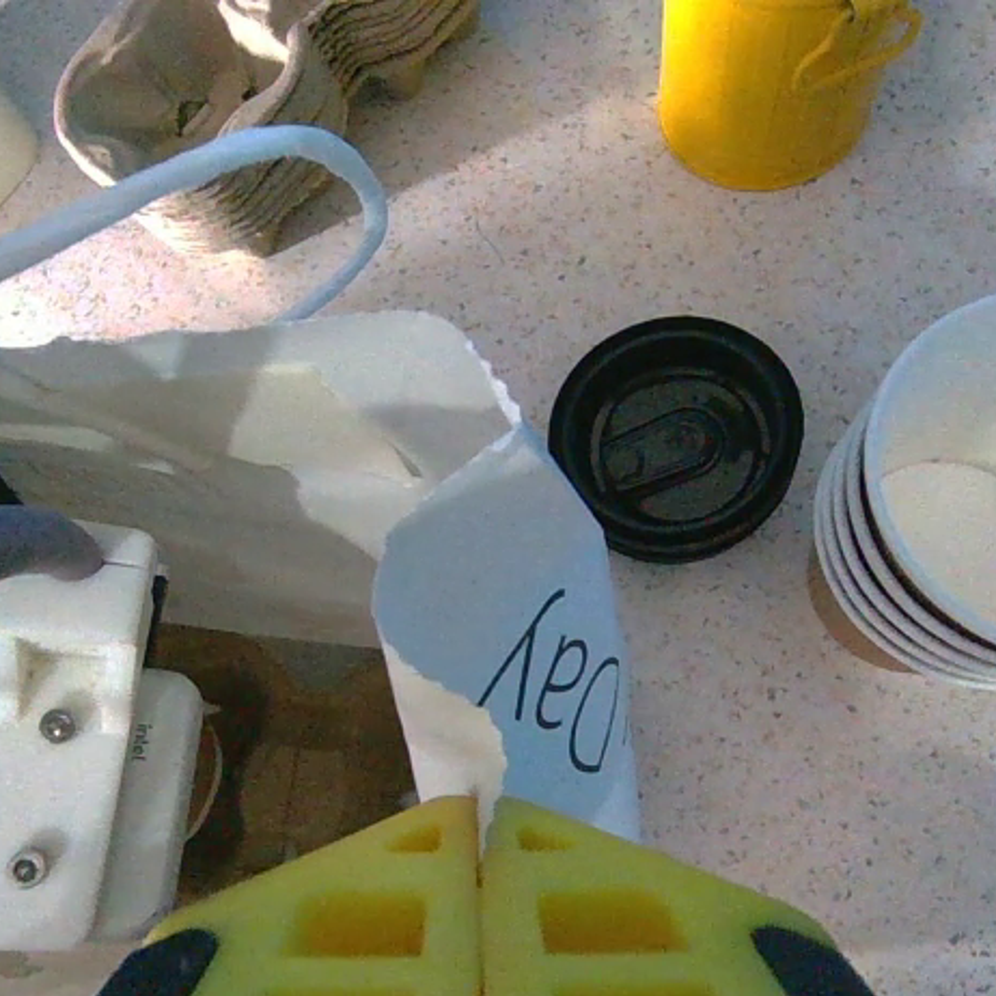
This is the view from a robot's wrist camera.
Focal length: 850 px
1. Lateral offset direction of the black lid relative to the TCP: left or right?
right
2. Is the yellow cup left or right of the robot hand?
right
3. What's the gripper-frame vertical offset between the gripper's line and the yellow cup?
up by 8.3 cm
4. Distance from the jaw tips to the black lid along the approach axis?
around 23.9 cm
